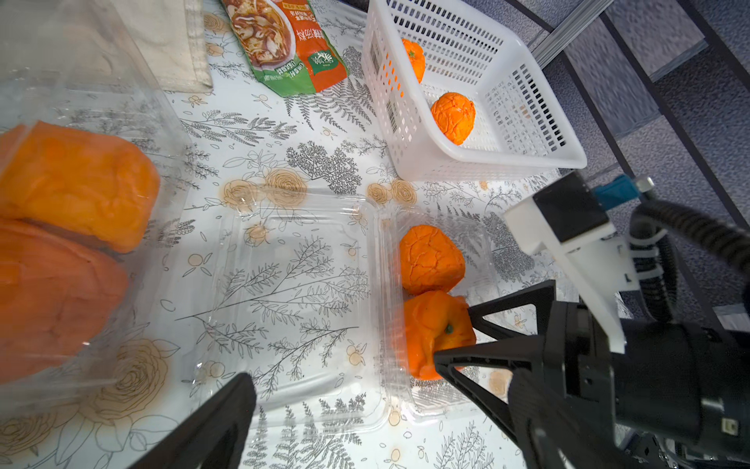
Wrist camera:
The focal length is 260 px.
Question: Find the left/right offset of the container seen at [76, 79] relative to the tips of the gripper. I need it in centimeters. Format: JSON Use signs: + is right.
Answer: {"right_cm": -23.3}

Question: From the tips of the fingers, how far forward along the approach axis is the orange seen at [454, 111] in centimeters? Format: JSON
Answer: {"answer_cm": 31.7}

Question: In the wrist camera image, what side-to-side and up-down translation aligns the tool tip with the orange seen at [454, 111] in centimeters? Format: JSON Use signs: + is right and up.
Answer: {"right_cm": 10.0, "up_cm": 6.5}

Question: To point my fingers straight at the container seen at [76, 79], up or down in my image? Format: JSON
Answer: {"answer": "up"}

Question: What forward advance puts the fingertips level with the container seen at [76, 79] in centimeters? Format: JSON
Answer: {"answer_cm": 16.9}

